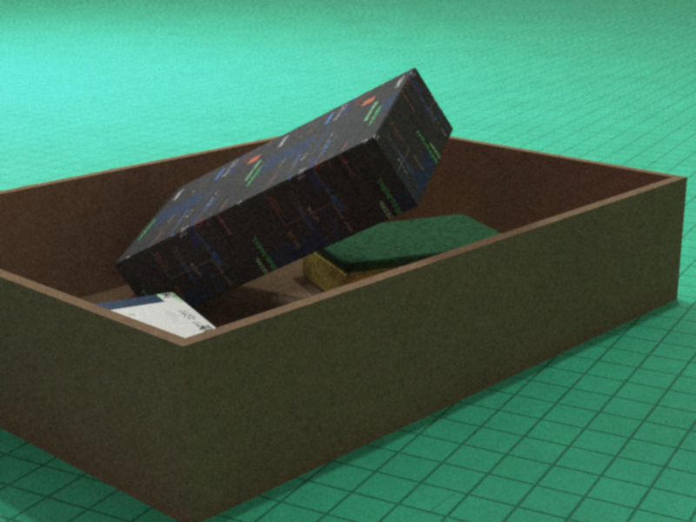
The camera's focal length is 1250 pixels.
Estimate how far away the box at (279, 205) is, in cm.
68.9
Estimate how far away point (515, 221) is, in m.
0.813
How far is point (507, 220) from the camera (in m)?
0.817
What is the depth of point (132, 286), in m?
0.690
